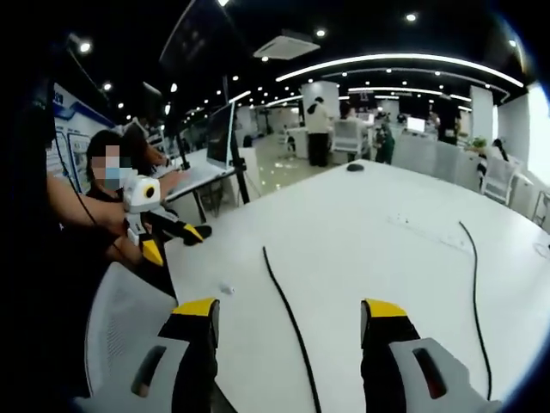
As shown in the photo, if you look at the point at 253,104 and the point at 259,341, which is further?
the point at 253,104

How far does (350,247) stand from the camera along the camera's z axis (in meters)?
0.411

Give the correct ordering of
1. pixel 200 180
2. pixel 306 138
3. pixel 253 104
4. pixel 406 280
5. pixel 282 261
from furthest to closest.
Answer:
pixel 253 104
pixel 306 138
pixel 200 180
pixel 282 261
pixel 406 280

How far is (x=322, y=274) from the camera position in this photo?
1.157 ft

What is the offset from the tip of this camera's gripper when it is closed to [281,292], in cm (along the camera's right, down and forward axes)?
(-0.7, 8.9, 19.9)

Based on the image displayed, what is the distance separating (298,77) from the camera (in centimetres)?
461.9

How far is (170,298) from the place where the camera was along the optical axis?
0.313 meters

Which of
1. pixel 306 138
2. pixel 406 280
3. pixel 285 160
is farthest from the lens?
pixel 285 160

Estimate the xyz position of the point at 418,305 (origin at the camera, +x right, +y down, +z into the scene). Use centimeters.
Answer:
(24.8, 16.9, 23.3)

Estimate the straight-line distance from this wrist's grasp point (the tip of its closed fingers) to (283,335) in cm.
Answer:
18.0

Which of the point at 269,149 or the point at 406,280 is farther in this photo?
the point at 269,149

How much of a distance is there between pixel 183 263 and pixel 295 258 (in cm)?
29.7

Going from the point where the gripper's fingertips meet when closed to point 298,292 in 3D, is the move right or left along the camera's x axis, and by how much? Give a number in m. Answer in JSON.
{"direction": "right", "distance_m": 0.026}

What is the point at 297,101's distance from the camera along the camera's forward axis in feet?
17.061

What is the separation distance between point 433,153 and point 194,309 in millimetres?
1218

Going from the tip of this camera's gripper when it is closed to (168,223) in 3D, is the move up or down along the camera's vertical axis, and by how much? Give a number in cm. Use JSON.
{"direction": "up", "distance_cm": 4.3}

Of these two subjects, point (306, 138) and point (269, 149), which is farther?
point (269, 149)

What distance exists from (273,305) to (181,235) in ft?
0.753

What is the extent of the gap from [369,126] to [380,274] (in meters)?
3.551

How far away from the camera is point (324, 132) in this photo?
3.223 meters

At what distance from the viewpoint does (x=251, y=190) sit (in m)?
2.186

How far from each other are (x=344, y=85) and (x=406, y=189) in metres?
5.856

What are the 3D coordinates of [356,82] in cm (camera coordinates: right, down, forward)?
(232.8, -417.6, 432.0)

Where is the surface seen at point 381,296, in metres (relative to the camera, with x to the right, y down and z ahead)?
(0.182, 0.153, 0.277)

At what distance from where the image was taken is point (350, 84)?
4.472 meters

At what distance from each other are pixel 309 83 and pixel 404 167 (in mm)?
5538

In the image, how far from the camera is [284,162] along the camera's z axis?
14.320 feet
